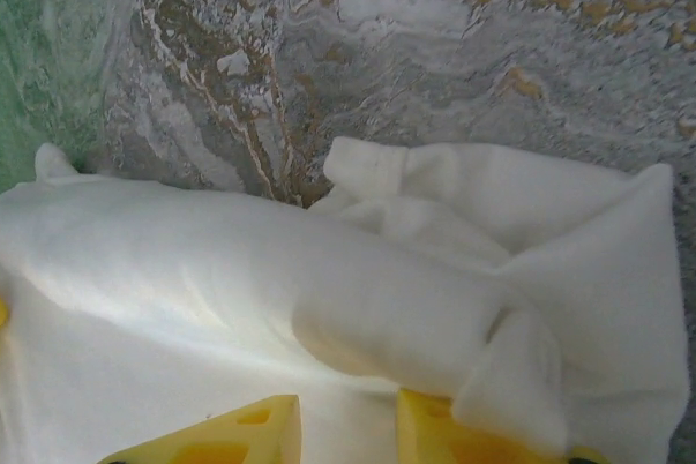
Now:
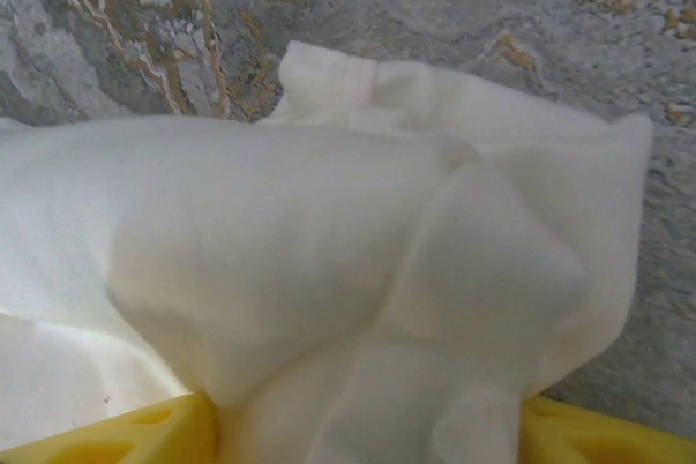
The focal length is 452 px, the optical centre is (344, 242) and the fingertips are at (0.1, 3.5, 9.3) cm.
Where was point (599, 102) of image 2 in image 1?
[606, 123]
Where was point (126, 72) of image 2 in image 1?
[220, 130]
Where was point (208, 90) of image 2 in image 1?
[276, 139]
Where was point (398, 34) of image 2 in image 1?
[419, 77]
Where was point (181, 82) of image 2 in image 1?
[258, 135]
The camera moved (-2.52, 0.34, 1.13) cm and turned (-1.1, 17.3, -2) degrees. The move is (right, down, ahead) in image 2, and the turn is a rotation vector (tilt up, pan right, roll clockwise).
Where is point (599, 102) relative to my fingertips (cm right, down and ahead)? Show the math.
In image 1: (606, 123)
Lens distortion: small
With the camera's turn undone = (606, 123) rotated by (1.1, -17.3, 2) degrees = (451, 134)
Shift in x = 451 - 599 = -148 px
Pixels from centre = 451 - 344 = 107 px
Depth = (focal length * move right - pixels from centre * move ahead) / shift = (452 * (-2.52) - 107 * 1.13) / (-148) = (-1139.04 - 120.91) / (-148) = -1259.95 / (-148) = 8.5 cm
Right of the camera = (x - centre x) * depth / focal length = (599 - 344) * 8.5 / 452 = 4.8 cm
Down from the camera = (y - centre y) * depth / focal length = (102 - 242) * 8.5 / 452 = -2.6 cm
Offset = (right, down, depth) - fingertips = (4.8, -2.6, 8.5) - (0.1, 3.5, 9.3) = (4.7, -6.1, -0.8) cm
If I closed now, would that point be between the fingertips? no
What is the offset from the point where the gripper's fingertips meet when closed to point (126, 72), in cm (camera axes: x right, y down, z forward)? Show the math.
In image 1: (220, 130)
Lens distortion: small
With the camera's turn undone = (220, 130) rotated by (1.1, -17.3, 2) degrees = (58, 96)
Shift in x = 58 - 126 = -68 px
Pixels from centre = 58 - 344 = -286 px
Depth = (focal length * move right - pixels from centre * move ahead) / shift = (452 * (-2.52) - (-286) * 1.13) / (-68) = (-1139.04 - (-323.18)) / (-68) = -815.86 / (-68) = 12.0 cm
Right of the camera = (x - centre x) * depth / focal length = (126 - 344) * 12.0 / 452 = -5.8 cm
Down from the camera = (y - centre y) * depth / focal length = (72 - 242) * 12.0 / 452 = -4.5 cm
Offset = (right, down, depth) - fingertips = (-5.8, -4.5, 12.0) - (0.1, 3.5, 9.3) = (-5.9, -8.0, 2.7) cm
If I closed now, would that point be between the fingertips? no
